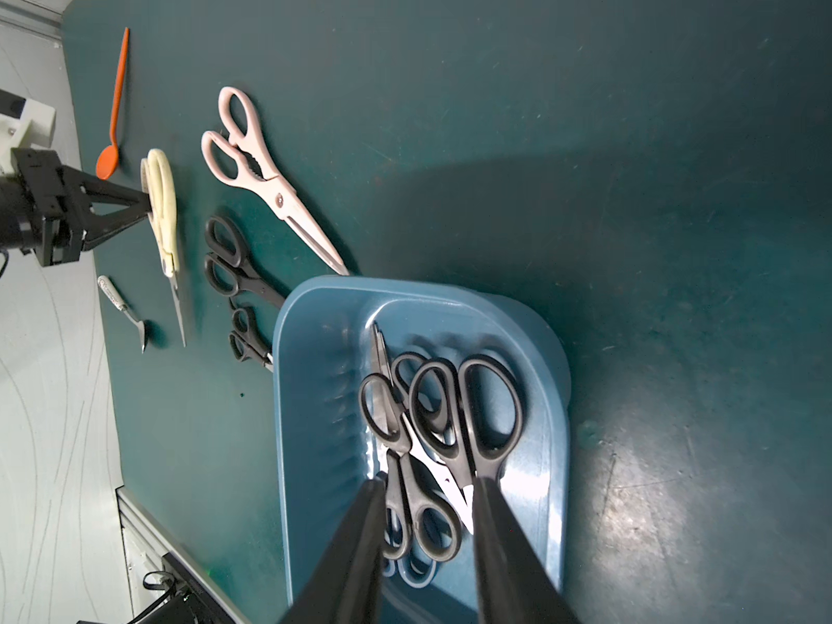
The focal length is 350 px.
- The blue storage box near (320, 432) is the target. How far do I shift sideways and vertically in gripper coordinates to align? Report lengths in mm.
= left: 64, down: 91
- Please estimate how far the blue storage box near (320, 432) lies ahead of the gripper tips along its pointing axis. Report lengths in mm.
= 116
